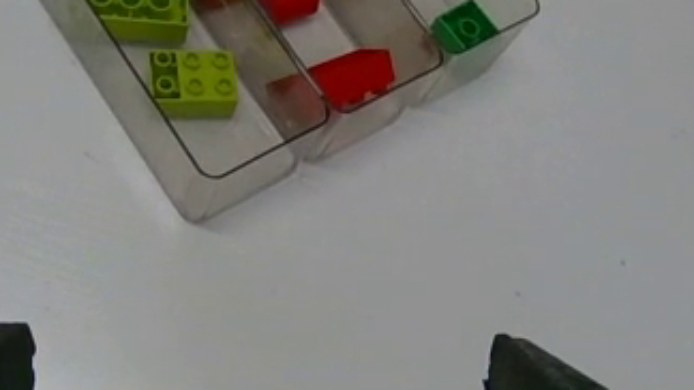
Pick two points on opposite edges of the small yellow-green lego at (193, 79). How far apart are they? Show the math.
True size ≈ 3.6 cm
Edges: (193, 52), (193, 118)
Size in the image = 118 - 52 = 66 px
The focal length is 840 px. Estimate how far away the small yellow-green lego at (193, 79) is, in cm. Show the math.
Distance from the camera = focal length × true size / size in the image = 840 × 3.6 / 66 = 45.8 cm
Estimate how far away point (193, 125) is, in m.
0.47
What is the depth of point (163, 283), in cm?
43.4
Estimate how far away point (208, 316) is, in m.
0.43
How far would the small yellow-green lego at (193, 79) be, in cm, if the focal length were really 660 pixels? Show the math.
Distance from the camera = focal length × true size / size in the image = 660 × 3.6 / 66 = 36.0 cm
